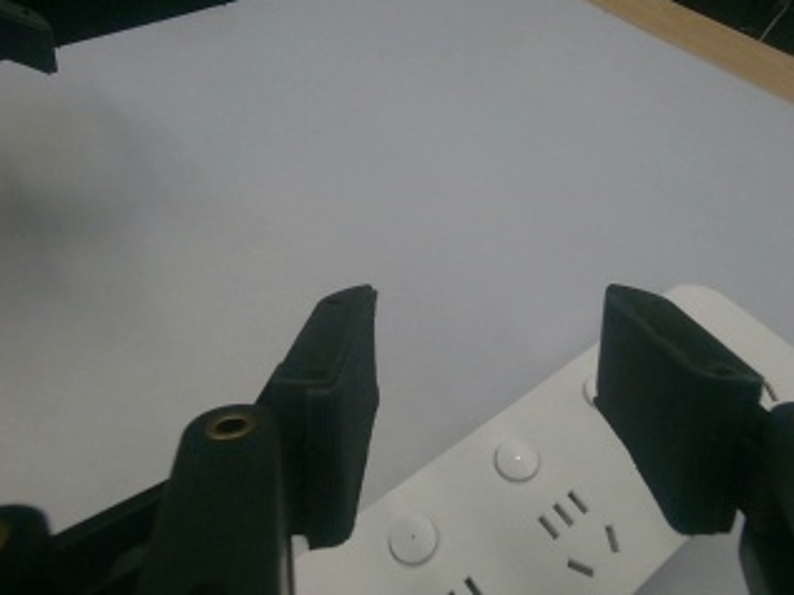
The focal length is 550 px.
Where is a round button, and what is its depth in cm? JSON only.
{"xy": [413, 533], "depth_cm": 16.6}
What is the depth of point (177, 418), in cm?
22.5
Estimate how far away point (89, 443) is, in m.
0.218
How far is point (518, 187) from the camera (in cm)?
31.3
